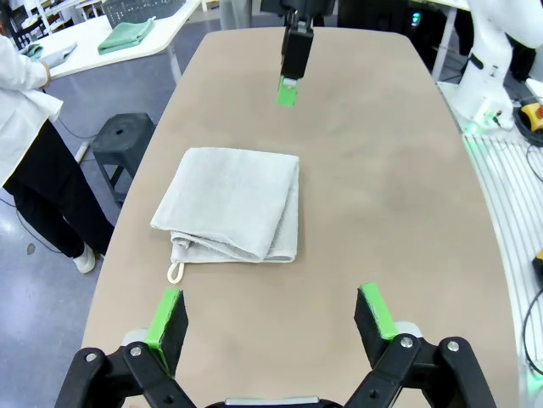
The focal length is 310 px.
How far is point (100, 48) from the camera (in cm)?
83.2
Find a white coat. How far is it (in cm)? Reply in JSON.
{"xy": [25, 106], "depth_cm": 65.4}
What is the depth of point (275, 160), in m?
0.458
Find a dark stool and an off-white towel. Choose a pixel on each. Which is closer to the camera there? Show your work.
Dark stool: at (120, 144), depth: about 125.4 cm
Off-white towel: at (229, 206), depth: about 42.4 cm
Compare the depths: 42.4 < 125.4
Closer: off-white towel
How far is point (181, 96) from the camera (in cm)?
62.4
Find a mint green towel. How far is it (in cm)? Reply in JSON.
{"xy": [127, 34], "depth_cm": 83.8}
